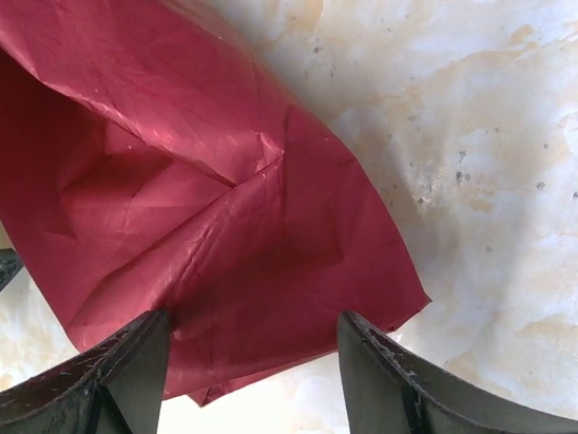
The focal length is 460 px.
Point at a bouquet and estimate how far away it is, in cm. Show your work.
Position in the image: (184, 190)
Endpoints: (16, 251), (239, 39)
Size in the image = sqrt((239 - 16)^2 + (251 - 39)^2) = 308 px
True size: about 11.4 cm
Distance from the camera = focal length * true size / size in the image = 460 * 11.4 / 308 = 17.0 cm
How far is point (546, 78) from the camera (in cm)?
14.1
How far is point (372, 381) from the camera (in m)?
0.104
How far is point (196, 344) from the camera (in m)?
0.153
